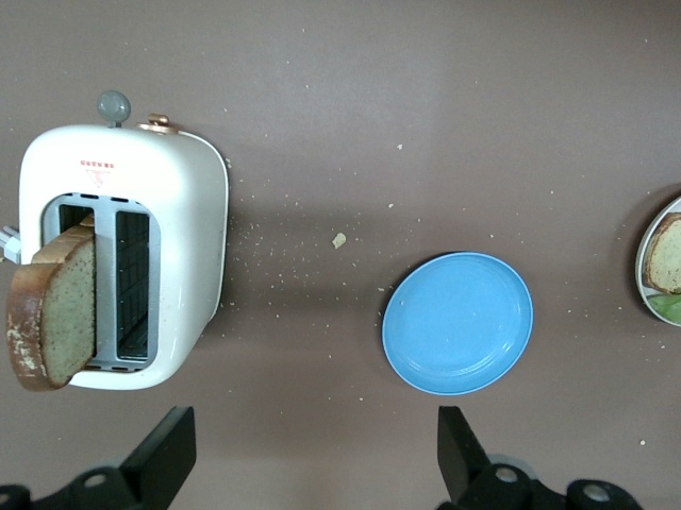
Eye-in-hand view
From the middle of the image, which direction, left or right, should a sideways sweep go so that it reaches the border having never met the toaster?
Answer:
Right
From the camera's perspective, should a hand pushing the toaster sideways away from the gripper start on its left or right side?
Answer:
Right
